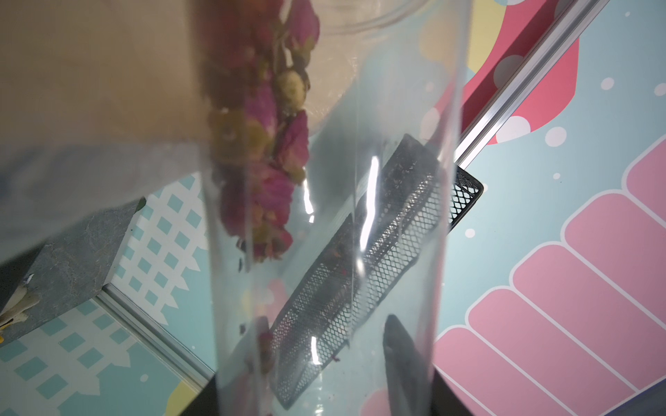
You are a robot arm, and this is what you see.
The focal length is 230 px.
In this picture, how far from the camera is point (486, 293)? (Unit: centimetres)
42.6

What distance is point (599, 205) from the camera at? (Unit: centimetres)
36.3

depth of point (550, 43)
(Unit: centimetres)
29.9

